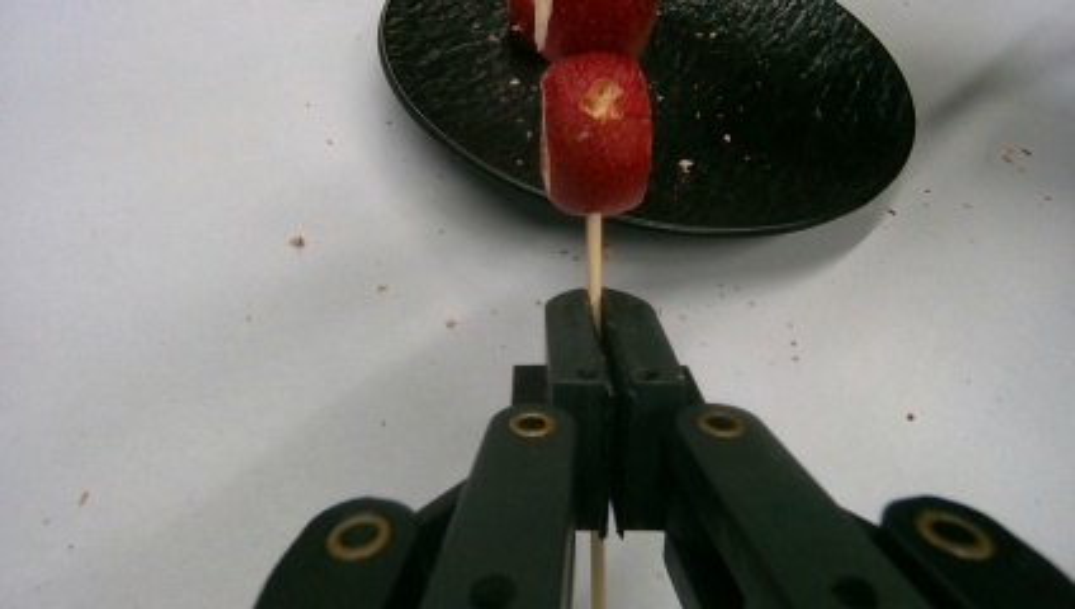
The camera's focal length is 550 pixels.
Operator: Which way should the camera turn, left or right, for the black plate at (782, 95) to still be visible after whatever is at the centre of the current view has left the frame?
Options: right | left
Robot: right
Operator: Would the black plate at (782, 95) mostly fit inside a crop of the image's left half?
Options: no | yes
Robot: no
